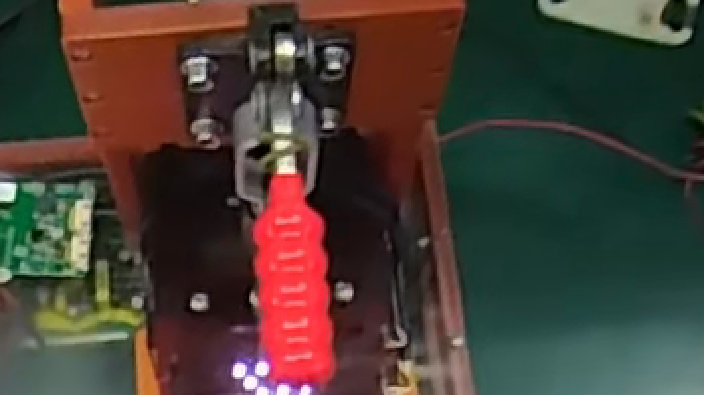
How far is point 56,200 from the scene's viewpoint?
1.887 ft

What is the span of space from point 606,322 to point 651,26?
0.568 ft

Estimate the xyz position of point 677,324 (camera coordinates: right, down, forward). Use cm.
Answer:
(16.7, 6.7, 66.3)

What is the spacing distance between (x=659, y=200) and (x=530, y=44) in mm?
119

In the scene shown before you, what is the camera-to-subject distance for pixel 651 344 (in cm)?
66.3

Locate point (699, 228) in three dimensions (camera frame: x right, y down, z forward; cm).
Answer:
(18.0, 1.7, 67.2)

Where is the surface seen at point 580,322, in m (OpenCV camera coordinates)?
(0.121, 0.067, 0.675)

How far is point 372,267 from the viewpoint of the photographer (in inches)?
21.41

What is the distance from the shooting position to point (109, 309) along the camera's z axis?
0.616m

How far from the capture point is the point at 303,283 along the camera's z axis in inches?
13.65

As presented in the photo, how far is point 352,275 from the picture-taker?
53.7cm

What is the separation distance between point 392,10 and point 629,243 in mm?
314

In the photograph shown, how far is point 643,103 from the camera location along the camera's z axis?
705 mm

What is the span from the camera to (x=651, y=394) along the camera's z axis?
66.0cm

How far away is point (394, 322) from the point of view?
542 mm
